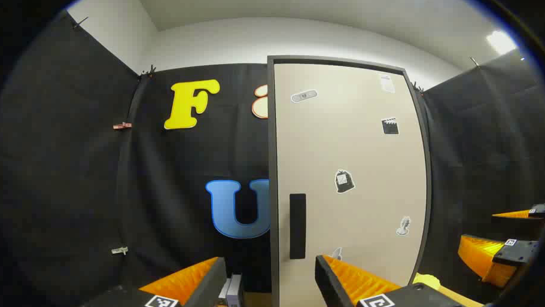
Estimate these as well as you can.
Q1. At what distance from the camera does the spot at pixel x=216, y=116 appear? I need it in inches.
A1. about 35.0 in

Q2. Of the spot at pixel x=419, y=195 and the spot at pixel x=123, y=207, which lies nearer to the camera?
A2. the spot at pixel x=419, y=195

Q3. What distance separates the spot at pixel x=344, y=45 from the camera? I need it in inches.
A3. about 40.3 in

Q4. The spot at pixel x=216, y=116 from the spot at pixel x=303, y=164, distance? I need it in inches.
A4. about 25.7 in

Q5. How far from the spot at pixel x=344, y=45 is the spot at pixel x=123, y=207? I need it in inches.
A5. about 66.5 in

Q6. Determine whether the spot at pixel x=346, y=128 is positioned at a distance of less than 40 in from the camera.
A6. yes

Q7. If I'm looking through this camera, how far away is the spot at pixel x=408, y=173? I need it in inches.
A7. about 14.0 in

Q8. For this image, determine the depth of the spot at pixel x=303, y=164. I need it in inches.
A8. about 14.7 in

